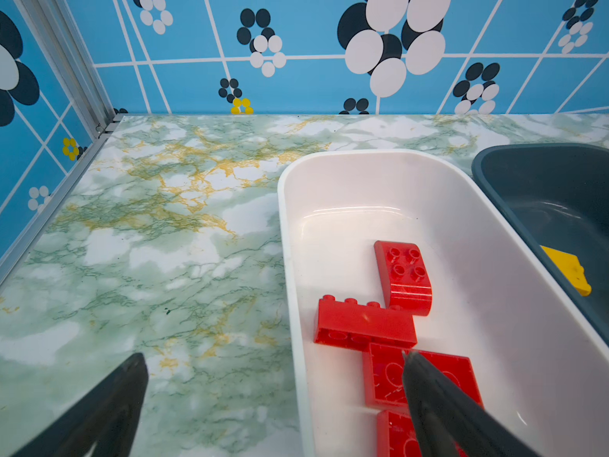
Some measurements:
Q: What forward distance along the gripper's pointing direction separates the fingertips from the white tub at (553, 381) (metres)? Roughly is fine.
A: ~0.03 m.
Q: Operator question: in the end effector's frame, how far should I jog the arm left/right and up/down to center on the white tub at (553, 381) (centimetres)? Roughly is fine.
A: Right by 17 cm; down by 7 cm.
